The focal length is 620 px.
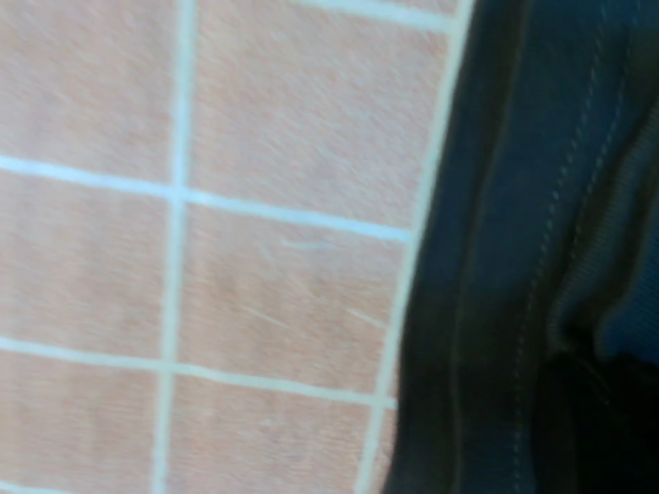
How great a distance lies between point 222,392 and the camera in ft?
0.453

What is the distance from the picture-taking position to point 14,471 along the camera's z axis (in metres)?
0.148

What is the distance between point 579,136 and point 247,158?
61mm

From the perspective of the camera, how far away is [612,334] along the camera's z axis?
116 mm

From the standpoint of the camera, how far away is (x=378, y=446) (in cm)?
14.2

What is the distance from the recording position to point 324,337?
0.434ft

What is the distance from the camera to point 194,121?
0.116 metres

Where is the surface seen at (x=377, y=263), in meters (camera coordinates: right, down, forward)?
(0.010, 0.003, 0.126)

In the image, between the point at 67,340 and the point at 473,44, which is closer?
the point at 473,44

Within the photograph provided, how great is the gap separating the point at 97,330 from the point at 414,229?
0.070 meters

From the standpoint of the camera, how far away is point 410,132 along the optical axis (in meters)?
0.116

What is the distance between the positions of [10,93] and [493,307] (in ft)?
0.323

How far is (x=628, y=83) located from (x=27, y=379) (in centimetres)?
13.5

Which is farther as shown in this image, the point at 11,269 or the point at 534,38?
the point at 11,269

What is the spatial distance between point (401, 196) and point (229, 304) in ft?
0.139

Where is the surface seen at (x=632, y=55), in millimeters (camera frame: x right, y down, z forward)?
(53, -33, 106)

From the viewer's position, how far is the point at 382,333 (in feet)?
0.432

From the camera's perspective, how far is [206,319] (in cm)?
13.2

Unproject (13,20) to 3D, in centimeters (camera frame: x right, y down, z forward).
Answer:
(-5.4, -3.9, 11.0)
